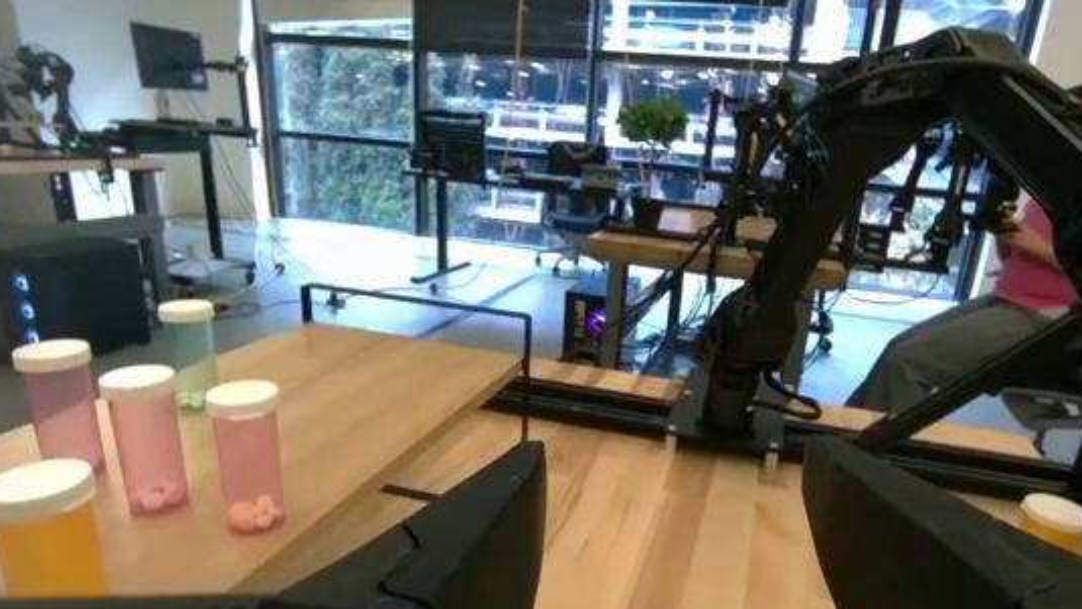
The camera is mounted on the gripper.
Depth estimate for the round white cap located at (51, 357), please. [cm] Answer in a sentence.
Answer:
The range from the camera to the round white cap located at (51, 357) is 29.1 cm.
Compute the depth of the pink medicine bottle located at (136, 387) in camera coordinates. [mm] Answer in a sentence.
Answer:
In this image, the depth of the pink medicine bottle located at (136, 387) is roughly 270 mm.
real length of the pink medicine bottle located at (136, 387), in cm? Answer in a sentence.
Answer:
At its longest, the pink medicine bottle located at (136, 387) measures roughly 6.6 cm.
